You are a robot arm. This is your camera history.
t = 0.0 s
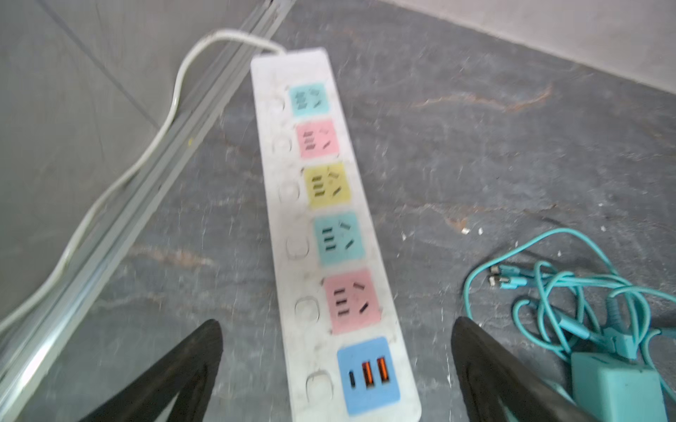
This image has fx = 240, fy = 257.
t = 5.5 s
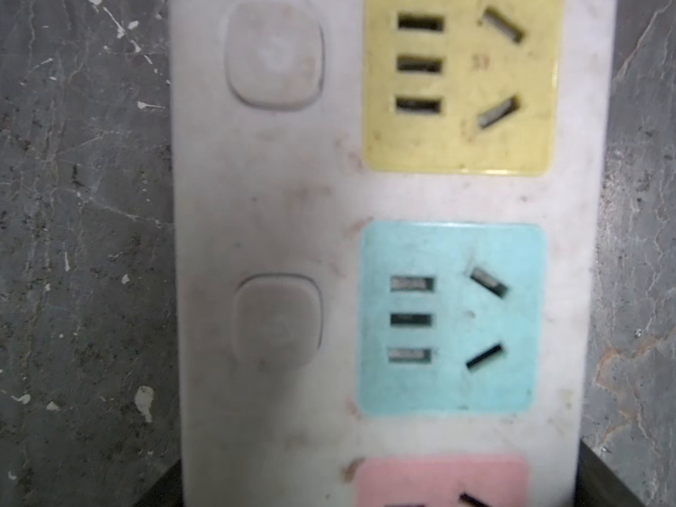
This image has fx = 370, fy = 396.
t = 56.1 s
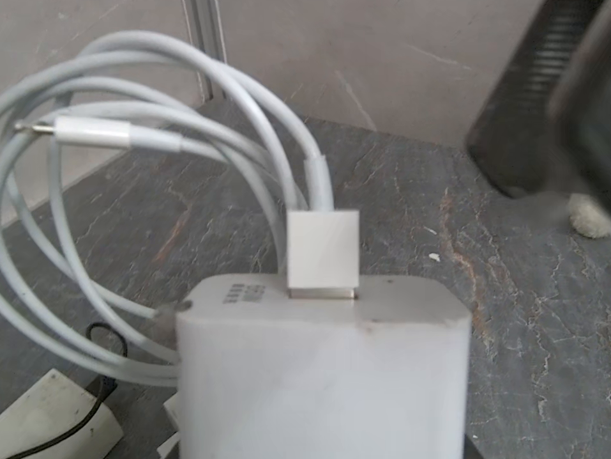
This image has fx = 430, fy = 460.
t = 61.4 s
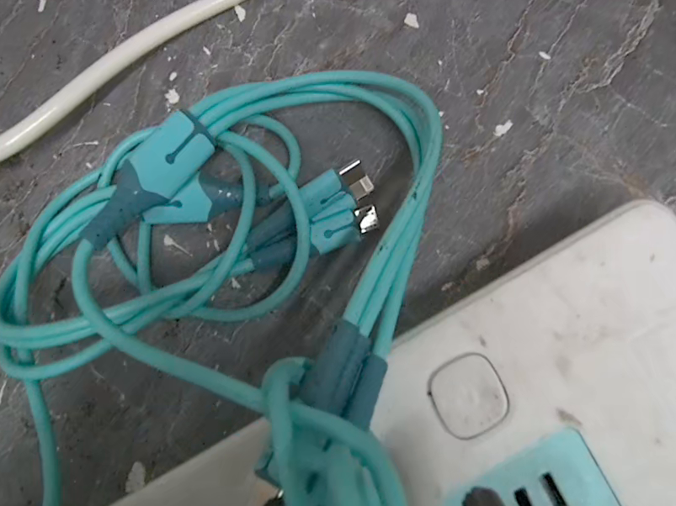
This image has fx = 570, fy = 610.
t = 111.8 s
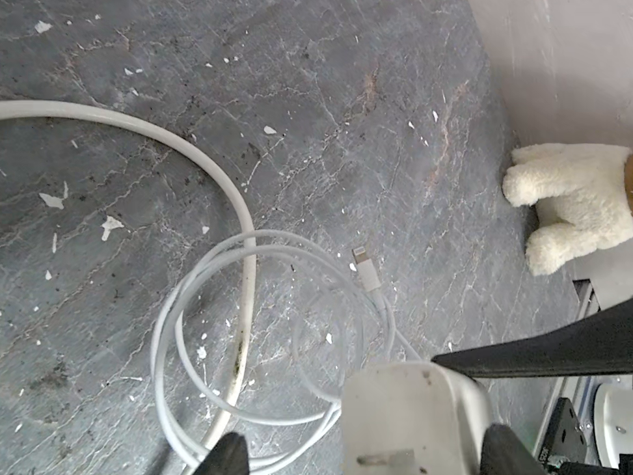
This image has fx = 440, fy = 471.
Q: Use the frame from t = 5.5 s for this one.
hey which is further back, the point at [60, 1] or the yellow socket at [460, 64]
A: the point at [60, 1]
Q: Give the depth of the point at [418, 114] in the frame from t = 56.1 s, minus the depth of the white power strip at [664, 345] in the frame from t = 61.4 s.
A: 44.1 centimeters
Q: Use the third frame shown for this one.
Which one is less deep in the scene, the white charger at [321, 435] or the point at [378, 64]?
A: the white charger at [321, 435]
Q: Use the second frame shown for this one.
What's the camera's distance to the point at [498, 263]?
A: 5.5 centimeters
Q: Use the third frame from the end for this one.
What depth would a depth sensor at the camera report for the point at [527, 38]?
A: 8.1 centimeters
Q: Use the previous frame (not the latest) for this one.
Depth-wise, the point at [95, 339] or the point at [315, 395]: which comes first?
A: the point at [315, 395]
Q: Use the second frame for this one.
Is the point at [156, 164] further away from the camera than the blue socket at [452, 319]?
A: yes
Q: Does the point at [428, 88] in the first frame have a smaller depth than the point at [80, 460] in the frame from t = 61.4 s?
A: no
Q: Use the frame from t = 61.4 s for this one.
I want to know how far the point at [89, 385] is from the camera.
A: 18.0 centimeters
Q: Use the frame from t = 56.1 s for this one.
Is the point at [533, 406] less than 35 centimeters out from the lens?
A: yes
